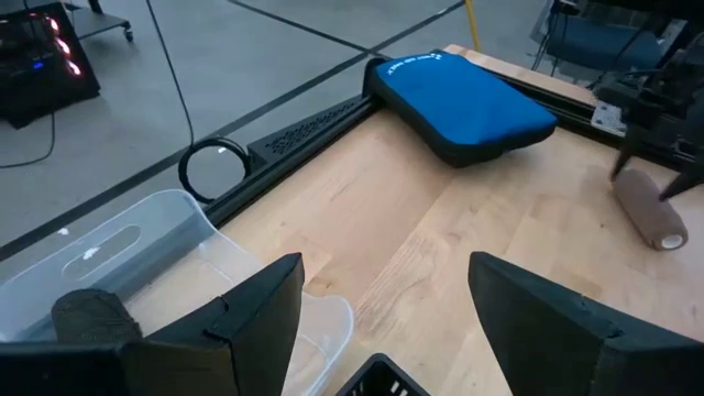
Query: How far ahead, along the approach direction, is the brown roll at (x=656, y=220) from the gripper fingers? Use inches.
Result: 10.0 in
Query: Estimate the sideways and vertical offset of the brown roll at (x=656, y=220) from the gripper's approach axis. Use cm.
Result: right by 31.3 cm; down by 9.3 cm
